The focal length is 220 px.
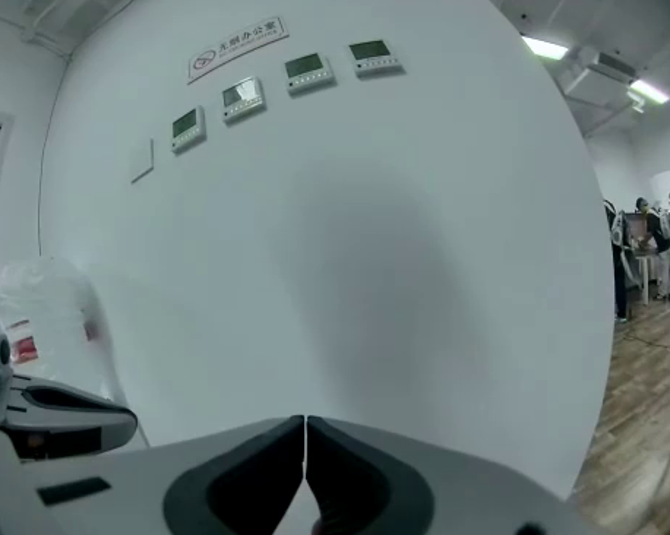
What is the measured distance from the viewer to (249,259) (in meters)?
0.364

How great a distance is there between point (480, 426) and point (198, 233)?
64.3cm

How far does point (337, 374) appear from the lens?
340mm

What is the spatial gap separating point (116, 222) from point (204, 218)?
307mm

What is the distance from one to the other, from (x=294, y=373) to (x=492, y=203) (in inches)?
17.02

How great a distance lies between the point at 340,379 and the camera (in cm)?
34.0

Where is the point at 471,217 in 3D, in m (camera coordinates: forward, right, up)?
(0.329, 0.213, 0.084)

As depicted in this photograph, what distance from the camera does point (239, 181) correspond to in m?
0.372

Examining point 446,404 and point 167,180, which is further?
point 167,180

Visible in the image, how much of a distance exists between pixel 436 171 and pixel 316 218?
20.4cm

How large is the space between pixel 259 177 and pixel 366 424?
47.5 cm

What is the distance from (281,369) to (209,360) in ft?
0.514

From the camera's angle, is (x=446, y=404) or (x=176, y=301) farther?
(x=176, y=301)

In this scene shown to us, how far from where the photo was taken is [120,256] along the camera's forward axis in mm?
406

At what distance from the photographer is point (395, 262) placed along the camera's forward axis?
0.339 m

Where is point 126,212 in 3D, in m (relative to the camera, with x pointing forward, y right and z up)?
(0.407, -0.497, 0.160)

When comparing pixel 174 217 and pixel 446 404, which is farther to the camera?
pixel 174 217

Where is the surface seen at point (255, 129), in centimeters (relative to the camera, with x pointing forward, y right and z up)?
(37.3, -13.8, 26.2)

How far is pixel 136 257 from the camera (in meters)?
0.398

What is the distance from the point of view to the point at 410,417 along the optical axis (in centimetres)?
32.4

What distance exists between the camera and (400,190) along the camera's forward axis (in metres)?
0.342
